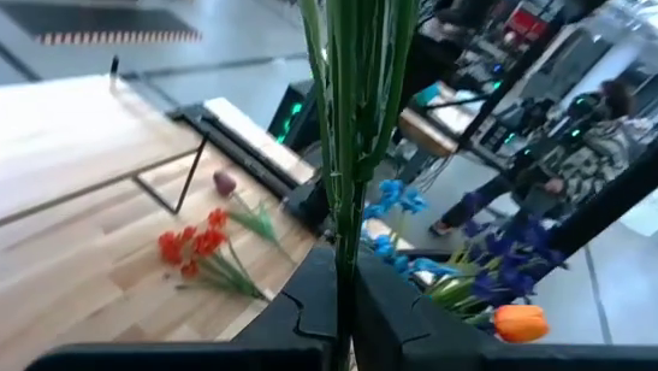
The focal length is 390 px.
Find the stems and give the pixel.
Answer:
(345, 121)

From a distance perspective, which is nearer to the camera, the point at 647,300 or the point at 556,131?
the point at 556,131

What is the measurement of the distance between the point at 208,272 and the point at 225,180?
21.3cm

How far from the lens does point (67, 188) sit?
406mm

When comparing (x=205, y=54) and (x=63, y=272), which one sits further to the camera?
(x=205, y=54)

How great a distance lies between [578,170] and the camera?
1999 millimetres

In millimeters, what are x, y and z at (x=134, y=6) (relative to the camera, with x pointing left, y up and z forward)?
(1673, 1532, 3276)

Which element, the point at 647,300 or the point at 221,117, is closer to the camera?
the point at 221,117

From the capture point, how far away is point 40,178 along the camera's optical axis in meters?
0.397

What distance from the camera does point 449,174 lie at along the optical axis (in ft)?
11.850

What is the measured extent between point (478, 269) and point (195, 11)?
163.57 inches

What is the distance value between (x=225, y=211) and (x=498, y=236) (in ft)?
1.539

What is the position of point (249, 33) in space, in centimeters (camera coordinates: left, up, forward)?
(83.9, 159.8, 409.3)

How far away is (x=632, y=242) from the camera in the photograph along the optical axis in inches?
188.83

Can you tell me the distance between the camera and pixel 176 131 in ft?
1.879

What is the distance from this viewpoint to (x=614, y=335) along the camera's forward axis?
2916 millimetres

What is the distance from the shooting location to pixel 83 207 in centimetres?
57.0

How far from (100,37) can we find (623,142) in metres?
3.217
